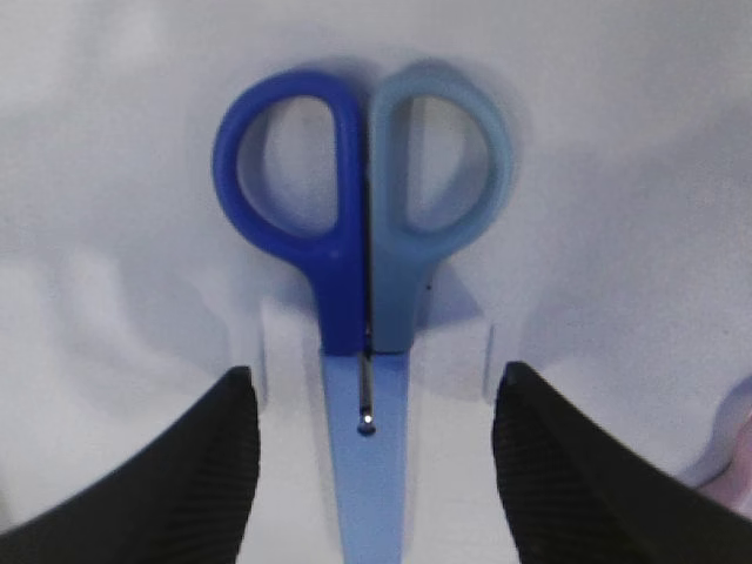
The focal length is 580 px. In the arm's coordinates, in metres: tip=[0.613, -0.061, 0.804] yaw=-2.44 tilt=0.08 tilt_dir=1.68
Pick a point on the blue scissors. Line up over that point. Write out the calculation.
Blue scissors: pixel (363, 257)
Where the gripper would land: (372, 380)
Offset right in the image: about -0.002 m
Offset up in the image: about 0.029 m
Image right, in the arm's axes = (cos(yaw), sin(yaw)) = (cos(-2.44), sin(-2.44)) = (-0.764, -0.645)
Image up, in the arm's axes = (-sin(yaw), cos(yaw)) = (0.645, -0.764)
Move = offset right * image right + offset up * image up = -0.002 * (-0.764, -0.645) + 0.029 * (0.645, -0.764) = (0.020, -0.021) m
Target = tip + move = (0.613, -0.061) + (0.020, -0.021) = (0.633, -0.082) m
Distance to move = sqrt(0.020^2 + (-0.021)^2) = 0.029 m
Lined up already (within 0.02 m)? 0.029 >= 0.02, so no
